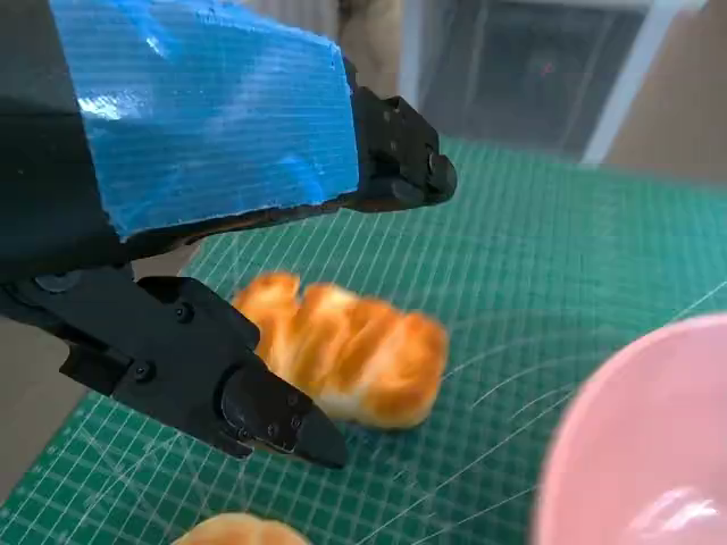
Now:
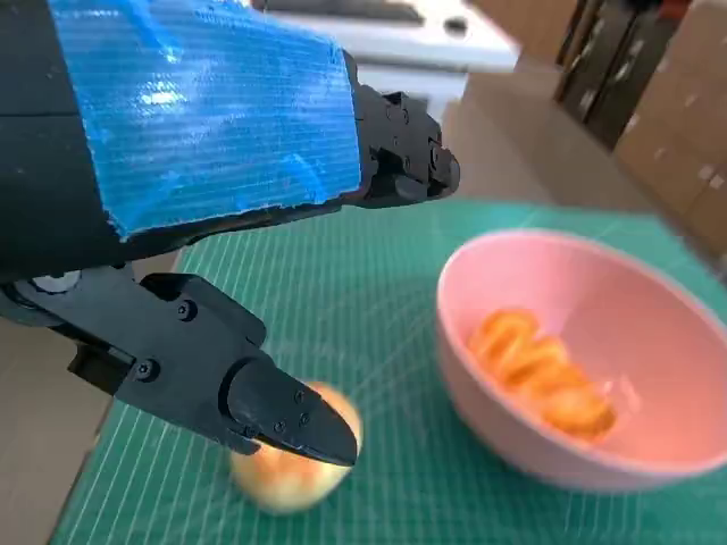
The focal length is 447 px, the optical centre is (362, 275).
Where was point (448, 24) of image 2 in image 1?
out of view
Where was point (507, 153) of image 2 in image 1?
out of view
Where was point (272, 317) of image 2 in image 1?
hidden
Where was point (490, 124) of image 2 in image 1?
out of view
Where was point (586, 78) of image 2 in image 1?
out of view
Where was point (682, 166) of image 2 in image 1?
out of view
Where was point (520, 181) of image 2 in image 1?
out of view
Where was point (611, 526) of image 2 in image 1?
out of view
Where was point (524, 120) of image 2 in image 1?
out of view
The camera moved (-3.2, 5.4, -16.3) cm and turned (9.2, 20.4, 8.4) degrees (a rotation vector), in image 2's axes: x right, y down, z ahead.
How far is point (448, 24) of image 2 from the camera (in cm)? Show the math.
In image 1: out of view, so can't triangulate
Depth ≈ 122.0 cm
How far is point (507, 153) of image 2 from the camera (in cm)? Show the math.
In image 1: out of view, so can't triangulate
Depth ≈ 240.2 cm
